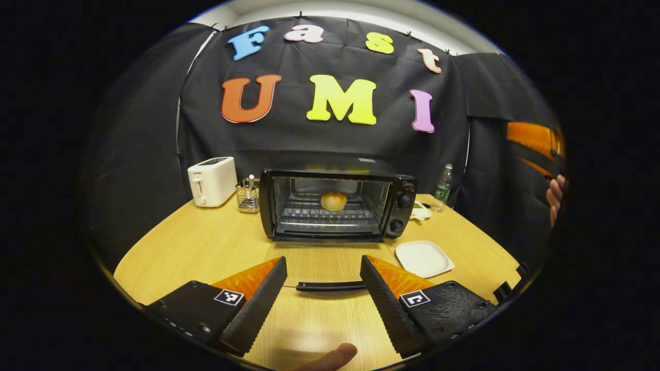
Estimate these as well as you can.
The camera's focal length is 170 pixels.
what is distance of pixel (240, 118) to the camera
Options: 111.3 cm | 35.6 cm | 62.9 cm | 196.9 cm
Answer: 62.9 cm
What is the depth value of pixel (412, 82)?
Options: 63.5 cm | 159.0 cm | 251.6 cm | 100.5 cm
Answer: 63.5 cm
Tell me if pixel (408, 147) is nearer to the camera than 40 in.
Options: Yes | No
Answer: Yes
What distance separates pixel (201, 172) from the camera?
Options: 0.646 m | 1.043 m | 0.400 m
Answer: 0.400 m
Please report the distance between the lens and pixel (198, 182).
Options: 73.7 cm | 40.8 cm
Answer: 40.8 cm
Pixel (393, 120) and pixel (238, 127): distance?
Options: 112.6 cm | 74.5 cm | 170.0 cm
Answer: 74.5 cm
